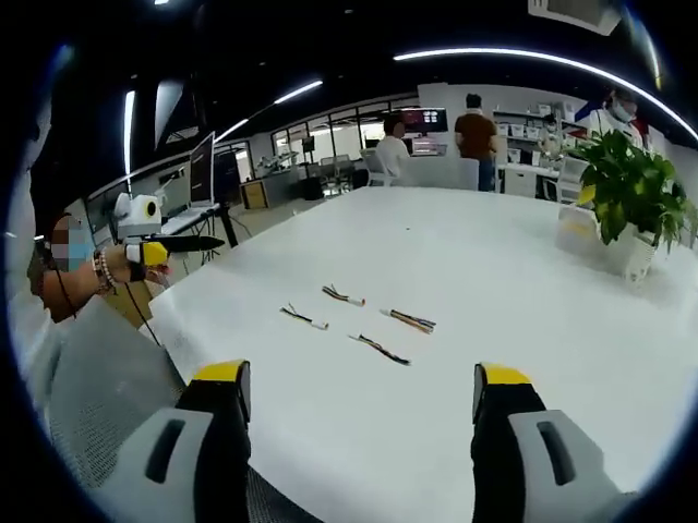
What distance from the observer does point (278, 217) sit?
385.3cm

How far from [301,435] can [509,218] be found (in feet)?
2.44

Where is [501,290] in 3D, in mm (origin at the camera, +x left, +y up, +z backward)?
(-235, -40, -320)

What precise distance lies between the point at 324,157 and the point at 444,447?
6.29 meters

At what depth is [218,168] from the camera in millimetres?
4747

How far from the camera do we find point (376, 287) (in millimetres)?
387

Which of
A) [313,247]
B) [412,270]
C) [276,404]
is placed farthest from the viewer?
[313,247]

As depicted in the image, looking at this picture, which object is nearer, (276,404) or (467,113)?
(276,404)

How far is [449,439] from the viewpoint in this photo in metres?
0.15

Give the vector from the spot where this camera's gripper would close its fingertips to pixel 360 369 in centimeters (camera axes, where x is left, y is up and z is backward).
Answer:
(0.7, -6.3, -11.6)

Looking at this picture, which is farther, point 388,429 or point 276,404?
point 276,404

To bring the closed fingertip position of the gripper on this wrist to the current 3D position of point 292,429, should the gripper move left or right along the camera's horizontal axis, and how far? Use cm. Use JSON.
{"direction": "left", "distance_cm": 7.5}

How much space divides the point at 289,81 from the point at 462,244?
501.7cm

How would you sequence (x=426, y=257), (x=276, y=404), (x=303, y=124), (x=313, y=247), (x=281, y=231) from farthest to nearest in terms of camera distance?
(x=303, y=124) > (x=281, y=231) > (x=313, y=247) > (x=426, y=257) > (x=276, y=404)

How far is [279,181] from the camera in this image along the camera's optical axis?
181.70 inches

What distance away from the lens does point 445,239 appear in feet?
1.69

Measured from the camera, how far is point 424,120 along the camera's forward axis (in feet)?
8.83

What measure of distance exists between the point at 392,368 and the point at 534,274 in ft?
1.07

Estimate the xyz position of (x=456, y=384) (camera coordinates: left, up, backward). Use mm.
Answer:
(-106, -125, -204)

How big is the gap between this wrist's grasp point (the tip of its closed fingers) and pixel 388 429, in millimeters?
110

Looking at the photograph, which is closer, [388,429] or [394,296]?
[388,429]

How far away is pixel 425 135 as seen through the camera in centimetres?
289.4

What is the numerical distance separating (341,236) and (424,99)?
538.4cm

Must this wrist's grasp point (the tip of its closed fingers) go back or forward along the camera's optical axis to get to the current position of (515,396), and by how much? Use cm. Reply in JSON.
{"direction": "back", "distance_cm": 5.9}

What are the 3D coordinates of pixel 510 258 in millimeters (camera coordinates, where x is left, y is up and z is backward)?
(-316, 15, -397)

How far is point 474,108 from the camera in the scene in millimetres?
1759

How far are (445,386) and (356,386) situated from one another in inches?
3.77
